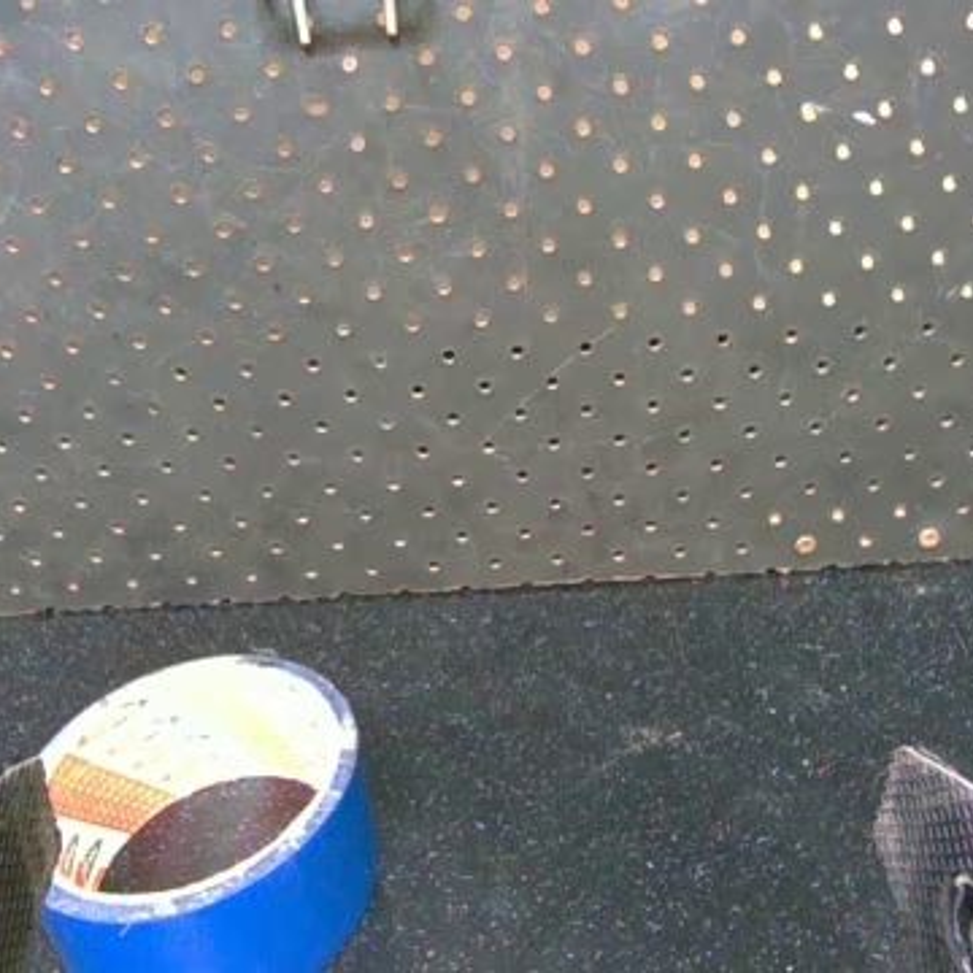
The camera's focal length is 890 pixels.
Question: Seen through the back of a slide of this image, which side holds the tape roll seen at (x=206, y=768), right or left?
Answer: Right.

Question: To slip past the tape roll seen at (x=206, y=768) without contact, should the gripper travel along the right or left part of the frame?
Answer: Right.

